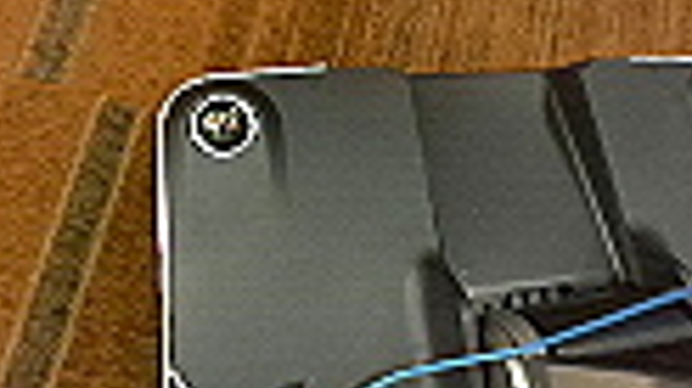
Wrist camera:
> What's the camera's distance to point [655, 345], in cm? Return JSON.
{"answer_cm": 32.3}
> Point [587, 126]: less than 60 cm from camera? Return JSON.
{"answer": true}
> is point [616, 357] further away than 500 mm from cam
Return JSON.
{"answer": false}
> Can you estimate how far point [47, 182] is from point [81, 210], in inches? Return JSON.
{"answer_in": 2.2}
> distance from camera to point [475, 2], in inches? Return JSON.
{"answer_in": 32.4}
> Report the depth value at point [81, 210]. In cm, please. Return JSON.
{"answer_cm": 69.3}
